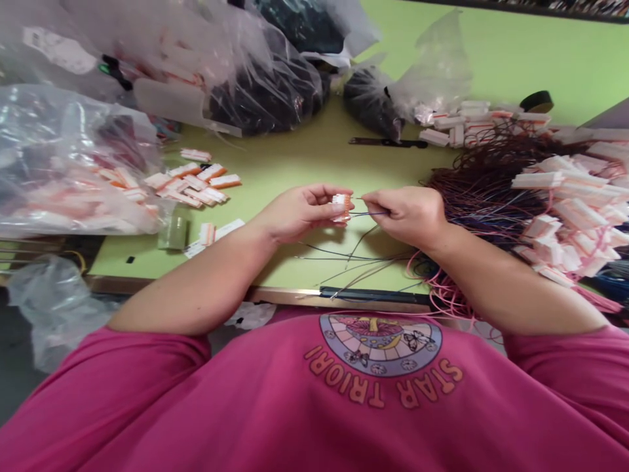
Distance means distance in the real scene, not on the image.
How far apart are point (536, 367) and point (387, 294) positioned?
6.82 inches

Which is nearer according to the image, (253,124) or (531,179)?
(531,179)

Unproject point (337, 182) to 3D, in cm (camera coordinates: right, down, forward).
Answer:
(4.2, -12.3, 35.9)

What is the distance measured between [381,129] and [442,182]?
180mm

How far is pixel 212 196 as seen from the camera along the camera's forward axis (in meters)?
0.352

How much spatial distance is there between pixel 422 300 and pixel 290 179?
13.29 inches

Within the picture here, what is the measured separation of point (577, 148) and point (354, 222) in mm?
384

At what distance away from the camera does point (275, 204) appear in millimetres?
247

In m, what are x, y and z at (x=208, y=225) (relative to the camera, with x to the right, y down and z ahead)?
(-0.156, -0.021, 0.337)

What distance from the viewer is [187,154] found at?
38.3 centimetres

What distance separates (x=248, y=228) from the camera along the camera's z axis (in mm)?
245

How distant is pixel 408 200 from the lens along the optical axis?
18.9 cm

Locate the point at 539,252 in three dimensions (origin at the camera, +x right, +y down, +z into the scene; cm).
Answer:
(24.3, 2.4, 18.9)

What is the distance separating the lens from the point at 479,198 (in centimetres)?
25.3

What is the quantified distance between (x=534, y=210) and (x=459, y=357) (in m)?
0.244

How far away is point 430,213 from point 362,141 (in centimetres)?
28.0

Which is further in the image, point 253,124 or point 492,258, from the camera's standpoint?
point 253,124

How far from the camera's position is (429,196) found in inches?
7.51

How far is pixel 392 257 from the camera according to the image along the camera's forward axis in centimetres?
30.2

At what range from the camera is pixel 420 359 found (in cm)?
17.8
